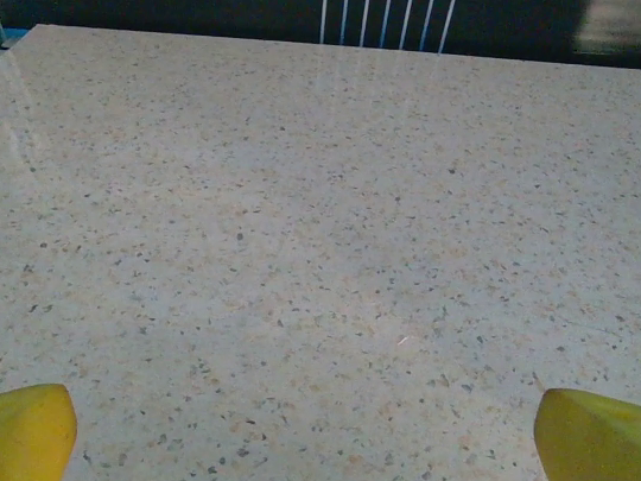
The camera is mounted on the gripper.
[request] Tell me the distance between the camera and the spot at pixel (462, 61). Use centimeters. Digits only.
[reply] 41.4
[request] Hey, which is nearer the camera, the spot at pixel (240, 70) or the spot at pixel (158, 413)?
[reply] spot at pixel (158, 413)
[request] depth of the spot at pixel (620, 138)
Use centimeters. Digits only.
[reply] 34.1
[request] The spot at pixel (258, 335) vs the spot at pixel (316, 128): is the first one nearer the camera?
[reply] Yes
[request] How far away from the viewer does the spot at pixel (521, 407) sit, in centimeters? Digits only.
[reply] 18.8
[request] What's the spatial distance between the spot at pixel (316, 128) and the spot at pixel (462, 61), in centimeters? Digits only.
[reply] 17.9
